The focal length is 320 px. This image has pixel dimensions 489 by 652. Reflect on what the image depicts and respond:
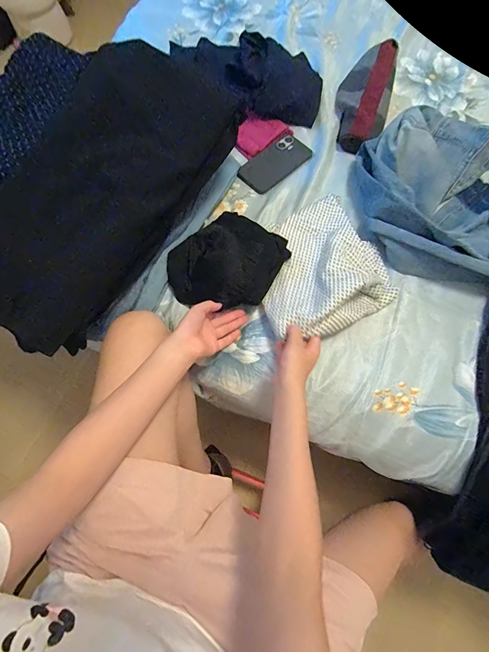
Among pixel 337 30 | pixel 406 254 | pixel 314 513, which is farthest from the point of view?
pixel 337 30

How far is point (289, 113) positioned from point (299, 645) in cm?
86.9

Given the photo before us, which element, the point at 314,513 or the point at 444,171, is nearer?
the point at 314,513

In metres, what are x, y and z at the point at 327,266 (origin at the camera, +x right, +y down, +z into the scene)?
(0.139, -0.099, 0.546)

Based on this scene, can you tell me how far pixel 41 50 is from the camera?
56.4 cm

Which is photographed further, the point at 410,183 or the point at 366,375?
the point at 410,183

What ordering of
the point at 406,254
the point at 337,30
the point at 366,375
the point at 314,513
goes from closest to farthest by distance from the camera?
the point at 314,513
the point at 366,375
the point at 406,254
the point at 337,30

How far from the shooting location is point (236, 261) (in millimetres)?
538

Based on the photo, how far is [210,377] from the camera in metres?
0.57

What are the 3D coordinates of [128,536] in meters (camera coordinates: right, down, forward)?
(-0.149, 0.268, 0.413)

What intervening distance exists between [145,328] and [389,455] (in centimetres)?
44.0

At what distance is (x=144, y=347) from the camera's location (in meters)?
0.49

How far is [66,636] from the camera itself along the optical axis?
0.814 feet

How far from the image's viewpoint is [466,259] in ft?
1.79

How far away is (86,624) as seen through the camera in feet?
0.86

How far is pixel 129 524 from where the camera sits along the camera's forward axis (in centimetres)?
41.9

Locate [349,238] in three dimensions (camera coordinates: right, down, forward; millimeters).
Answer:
(190, -157, 583)

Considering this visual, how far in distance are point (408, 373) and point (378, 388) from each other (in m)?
0.06

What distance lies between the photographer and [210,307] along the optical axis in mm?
513

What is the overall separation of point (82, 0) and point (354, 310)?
6.899 ft

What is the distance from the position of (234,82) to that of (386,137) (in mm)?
348

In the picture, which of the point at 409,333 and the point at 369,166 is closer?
the point at 409,333

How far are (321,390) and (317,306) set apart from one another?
5.47 inches
